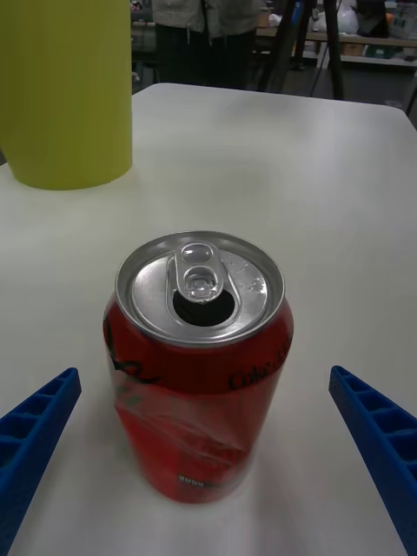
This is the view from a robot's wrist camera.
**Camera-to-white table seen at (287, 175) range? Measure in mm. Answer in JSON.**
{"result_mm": 483}

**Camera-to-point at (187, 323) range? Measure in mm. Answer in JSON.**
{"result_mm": 102}

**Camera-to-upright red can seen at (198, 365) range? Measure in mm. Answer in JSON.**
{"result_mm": 97}

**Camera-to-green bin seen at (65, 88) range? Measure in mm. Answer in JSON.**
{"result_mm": 342}

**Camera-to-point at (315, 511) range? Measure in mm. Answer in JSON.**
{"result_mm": 172}

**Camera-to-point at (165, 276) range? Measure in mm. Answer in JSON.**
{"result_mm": 117}

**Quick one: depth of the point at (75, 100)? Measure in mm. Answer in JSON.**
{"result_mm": 354}

